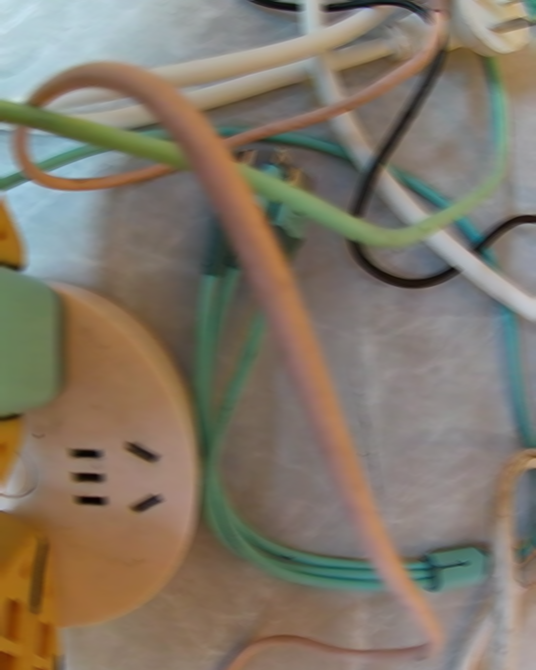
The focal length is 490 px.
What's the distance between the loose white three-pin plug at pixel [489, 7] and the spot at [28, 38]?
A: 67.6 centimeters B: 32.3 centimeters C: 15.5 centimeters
C: 15.5 centimeters
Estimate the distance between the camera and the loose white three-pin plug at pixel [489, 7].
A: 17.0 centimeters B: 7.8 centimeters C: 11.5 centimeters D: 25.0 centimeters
C: 11.5 centimeters
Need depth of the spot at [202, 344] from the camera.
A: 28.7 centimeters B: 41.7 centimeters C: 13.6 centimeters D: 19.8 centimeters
C: 13.6 centimeters
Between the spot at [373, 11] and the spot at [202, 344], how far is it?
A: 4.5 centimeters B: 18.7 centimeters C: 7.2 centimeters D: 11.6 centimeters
D: 11.6 centimeters
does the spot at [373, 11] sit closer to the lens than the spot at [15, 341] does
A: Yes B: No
B: No
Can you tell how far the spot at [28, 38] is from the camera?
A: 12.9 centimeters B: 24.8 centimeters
A: 12.9 centimeters
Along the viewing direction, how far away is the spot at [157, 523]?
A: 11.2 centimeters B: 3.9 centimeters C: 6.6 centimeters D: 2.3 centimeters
A: 11.2 centimeters
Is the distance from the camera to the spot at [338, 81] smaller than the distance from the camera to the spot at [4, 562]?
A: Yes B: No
B: No
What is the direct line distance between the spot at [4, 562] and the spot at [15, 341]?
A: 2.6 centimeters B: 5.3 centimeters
B: 5.3 centimeters
